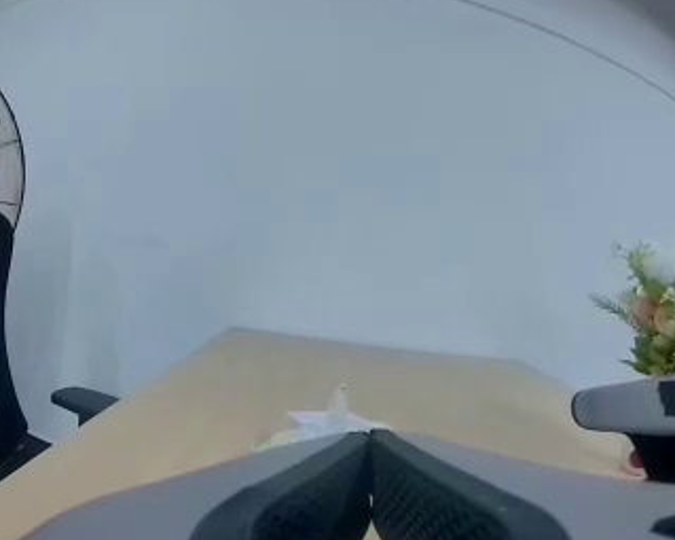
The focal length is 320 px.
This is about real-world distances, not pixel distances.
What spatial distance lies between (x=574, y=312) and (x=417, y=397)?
84.2 centimetres

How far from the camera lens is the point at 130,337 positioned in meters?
0.987

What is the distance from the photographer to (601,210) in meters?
1.007

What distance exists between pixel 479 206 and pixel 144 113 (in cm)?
119.4

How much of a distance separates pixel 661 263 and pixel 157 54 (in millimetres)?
1487

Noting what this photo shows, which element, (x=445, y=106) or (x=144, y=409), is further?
(x=445, y=106)

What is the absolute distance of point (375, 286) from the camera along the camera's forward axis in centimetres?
99.2

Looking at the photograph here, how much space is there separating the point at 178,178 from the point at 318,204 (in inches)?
18.46

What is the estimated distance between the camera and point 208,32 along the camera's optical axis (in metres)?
0.986

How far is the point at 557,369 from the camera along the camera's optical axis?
1.001m

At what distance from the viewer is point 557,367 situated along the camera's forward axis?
100.1 centimetres

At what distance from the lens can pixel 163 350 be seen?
3.238 feet

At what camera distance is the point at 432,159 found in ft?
3.266

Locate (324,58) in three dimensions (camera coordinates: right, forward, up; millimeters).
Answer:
(-55, 991, 725)

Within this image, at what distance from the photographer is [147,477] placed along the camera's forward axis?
25.9 centimetres

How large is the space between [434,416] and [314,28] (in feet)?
4.072

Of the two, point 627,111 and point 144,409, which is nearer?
point 144,409

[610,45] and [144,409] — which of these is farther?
[610,45]

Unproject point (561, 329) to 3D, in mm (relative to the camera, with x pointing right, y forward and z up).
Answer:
(827, 1002, -216)

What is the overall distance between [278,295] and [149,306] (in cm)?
44.1

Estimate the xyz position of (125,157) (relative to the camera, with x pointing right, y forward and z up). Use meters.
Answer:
(-0.732, 0.985, 0.388)
